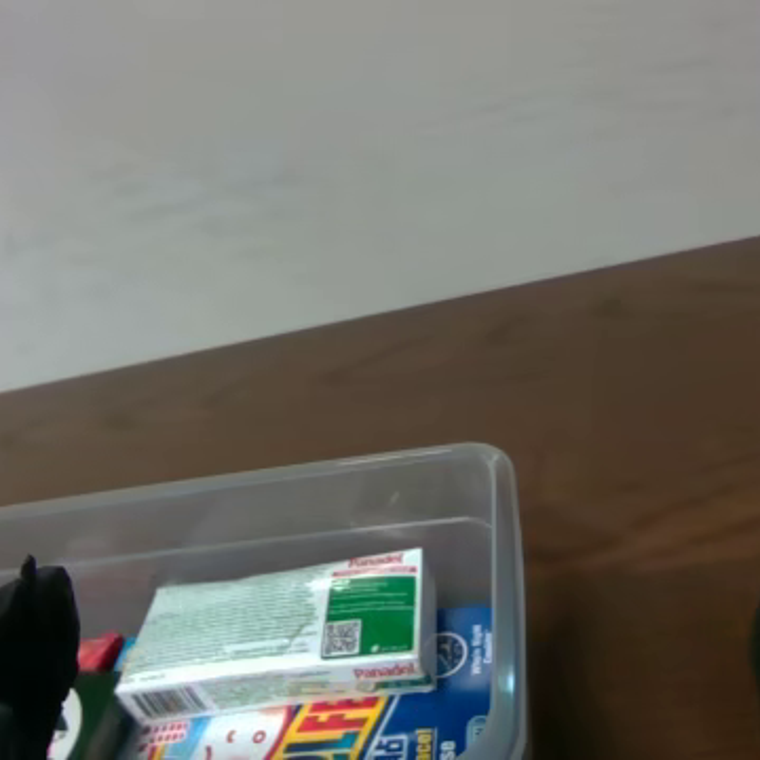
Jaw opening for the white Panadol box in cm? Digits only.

4.9

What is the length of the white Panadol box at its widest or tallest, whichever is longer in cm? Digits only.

12.0

